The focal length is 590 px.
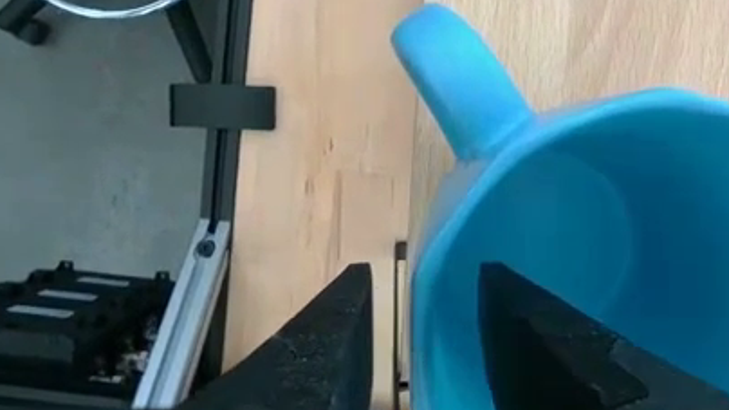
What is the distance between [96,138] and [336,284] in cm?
113.1

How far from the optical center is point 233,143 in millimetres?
335

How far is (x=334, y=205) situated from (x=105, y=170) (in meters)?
0.905

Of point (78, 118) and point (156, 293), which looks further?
point (78, 118)

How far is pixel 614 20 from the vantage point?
0.609 ft

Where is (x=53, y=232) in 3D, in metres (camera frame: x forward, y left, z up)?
(1.129, 0.594, -0.051)

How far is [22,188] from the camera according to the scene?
3.687 feet

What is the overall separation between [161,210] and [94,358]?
2.506ft

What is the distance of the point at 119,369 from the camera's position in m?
0.404

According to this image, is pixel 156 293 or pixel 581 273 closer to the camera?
pixel 581 273

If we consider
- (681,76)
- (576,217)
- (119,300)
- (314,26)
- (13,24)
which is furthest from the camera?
(13,24)

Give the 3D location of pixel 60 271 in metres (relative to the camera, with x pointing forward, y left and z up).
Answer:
(0.509, 0.261, -0.057)

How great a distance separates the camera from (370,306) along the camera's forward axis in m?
0.093

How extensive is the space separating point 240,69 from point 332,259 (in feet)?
0.396

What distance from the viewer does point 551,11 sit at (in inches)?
7.32

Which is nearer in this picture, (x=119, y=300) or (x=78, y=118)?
(x=119, y=300)

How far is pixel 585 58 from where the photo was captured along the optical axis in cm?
18.8

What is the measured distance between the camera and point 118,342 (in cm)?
41.0

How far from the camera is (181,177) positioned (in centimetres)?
110.2

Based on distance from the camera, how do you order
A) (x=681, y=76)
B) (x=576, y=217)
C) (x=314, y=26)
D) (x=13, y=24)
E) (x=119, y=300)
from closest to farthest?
(x=576, y=217), (x=681, y=76), (x=314, y=26), (x=119, y=300), (x=13, y=24)

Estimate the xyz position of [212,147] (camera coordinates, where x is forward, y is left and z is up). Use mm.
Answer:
(335, 87, 33)

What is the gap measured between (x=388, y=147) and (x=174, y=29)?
0.793 m

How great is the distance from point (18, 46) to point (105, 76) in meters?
0.175
